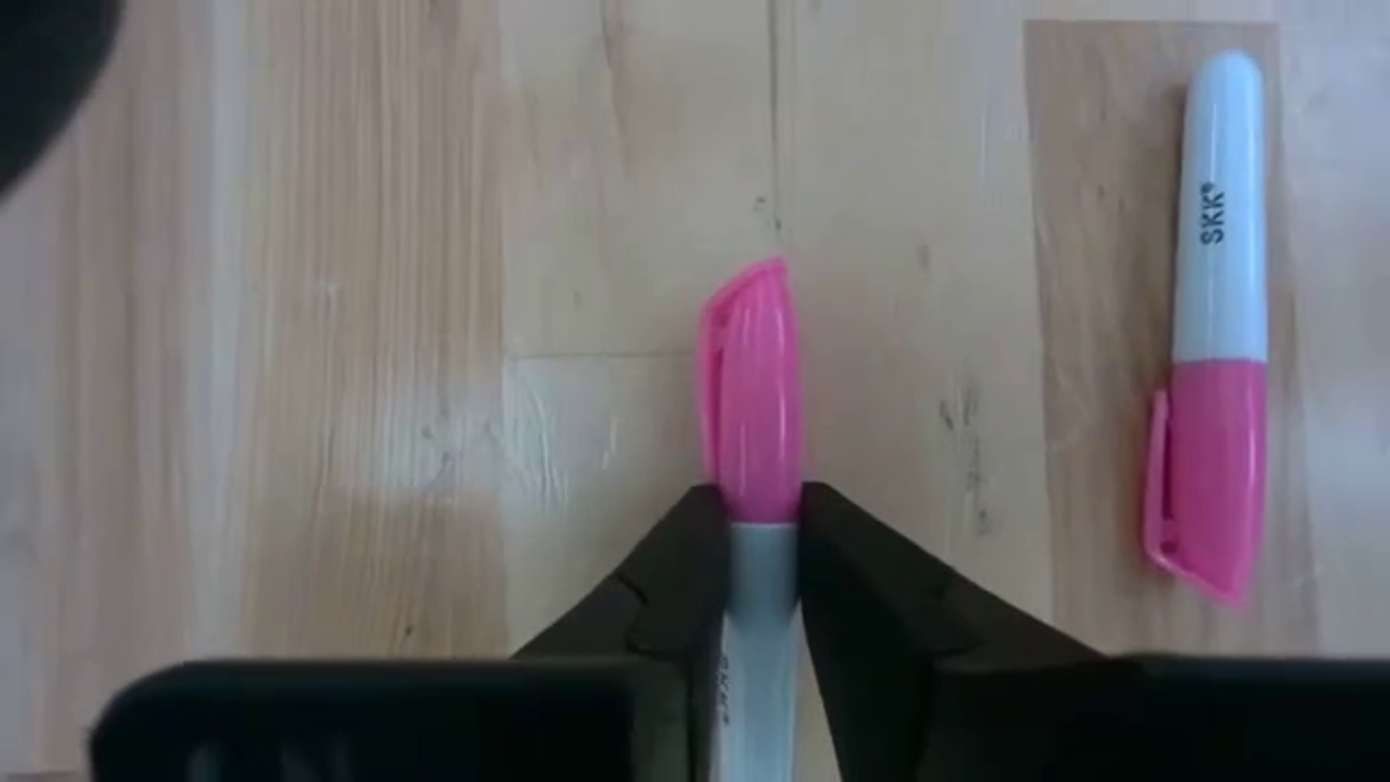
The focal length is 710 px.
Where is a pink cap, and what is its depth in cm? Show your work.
Pixel: (750, 361)
Edge pixels: (749, 268), (749, 520)
Apparent span = 520 - 268 = 252 px
Actual span ≈ 3.6 cm
Distance = focal length × actual span / apparent span = 710 × 3.6 / 252 = 10.1 cm
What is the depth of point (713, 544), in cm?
8.3
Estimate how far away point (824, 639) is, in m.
0.09
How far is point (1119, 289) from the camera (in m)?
0.11
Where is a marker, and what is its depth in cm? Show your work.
Pixel: (1204, 492)
Edge pixels: (1199, 588), (1231, 52)
Apparent span = √((1231 - 1199)² + (588 - 52)²) = 537 px
Actual span ≈ 8.2 cm
Distance = focal length × actual span / apparent span = 710 × 8.2 / 537 = 10.8 cm
